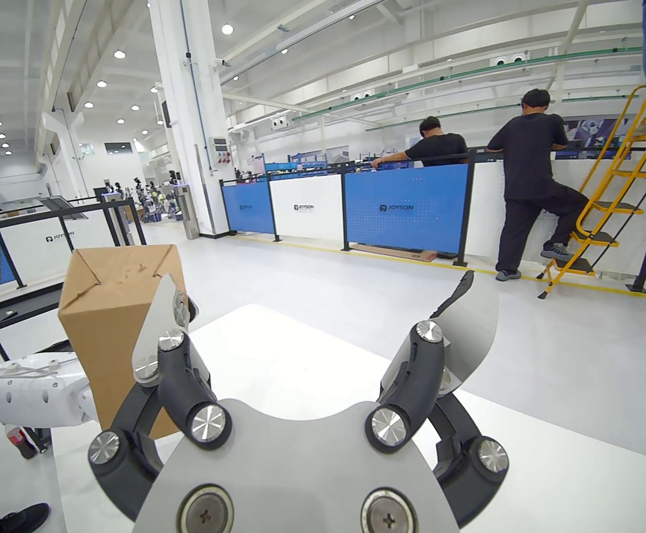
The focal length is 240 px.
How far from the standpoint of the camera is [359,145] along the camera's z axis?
581.6cm

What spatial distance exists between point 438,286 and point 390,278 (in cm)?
45.7

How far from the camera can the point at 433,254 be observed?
2.861m

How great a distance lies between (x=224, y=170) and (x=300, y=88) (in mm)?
3480

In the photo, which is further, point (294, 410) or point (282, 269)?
point (282, 269)

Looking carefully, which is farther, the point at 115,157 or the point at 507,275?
the point at 115,157

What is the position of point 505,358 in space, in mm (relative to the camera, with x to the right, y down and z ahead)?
(1173, 539, 1322)

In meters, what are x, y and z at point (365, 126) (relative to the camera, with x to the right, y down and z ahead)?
(1.459, -3.278, 5.603)

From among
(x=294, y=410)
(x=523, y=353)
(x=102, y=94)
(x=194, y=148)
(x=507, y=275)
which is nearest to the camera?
(x=294, y=410)

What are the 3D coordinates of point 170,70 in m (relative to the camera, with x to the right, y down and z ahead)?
(-1.839, -2.743, 3.294)

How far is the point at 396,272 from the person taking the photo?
255.7 centimetres

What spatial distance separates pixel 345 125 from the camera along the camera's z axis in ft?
18.886

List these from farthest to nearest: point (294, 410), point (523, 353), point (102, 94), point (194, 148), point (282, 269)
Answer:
point (102, 94)
point (194, 148)
point (282, 269)
point (523, 353)
point (294, 410)

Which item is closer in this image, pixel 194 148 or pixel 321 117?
pixel 194 148

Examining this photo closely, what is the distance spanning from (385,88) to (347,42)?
4.080 ft

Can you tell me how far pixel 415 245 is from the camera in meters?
2.850

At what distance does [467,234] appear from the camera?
8.170 feet

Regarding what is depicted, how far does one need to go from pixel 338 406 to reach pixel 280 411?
0.370ft

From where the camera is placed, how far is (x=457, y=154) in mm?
2292

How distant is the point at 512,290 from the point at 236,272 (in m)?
2.832

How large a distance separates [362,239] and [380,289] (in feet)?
3.743

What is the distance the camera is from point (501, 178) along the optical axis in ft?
7.008

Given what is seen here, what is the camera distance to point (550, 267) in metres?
2.011
